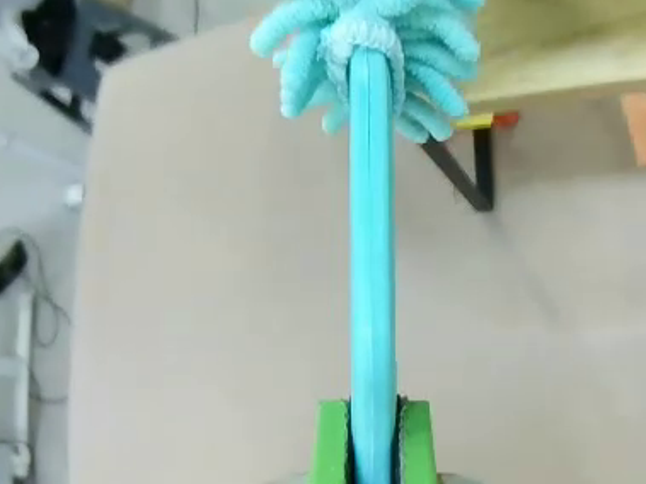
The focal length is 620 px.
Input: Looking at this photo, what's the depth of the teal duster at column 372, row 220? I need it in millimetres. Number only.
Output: 135
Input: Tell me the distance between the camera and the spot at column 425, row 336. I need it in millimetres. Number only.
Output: 406
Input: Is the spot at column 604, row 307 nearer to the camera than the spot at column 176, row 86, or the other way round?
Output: spot at column 604, row 307
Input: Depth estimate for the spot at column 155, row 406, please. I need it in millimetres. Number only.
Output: 497
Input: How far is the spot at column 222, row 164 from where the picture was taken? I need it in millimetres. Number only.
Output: 516
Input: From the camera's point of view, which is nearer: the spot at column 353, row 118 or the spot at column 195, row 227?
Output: spot at column 353, row 118
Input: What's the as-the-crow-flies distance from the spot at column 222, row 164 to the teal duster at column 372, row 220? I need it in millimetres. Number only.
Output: 397
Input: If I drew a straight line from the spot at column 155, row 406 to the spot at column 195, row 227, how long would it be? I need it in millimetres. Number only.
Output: 154
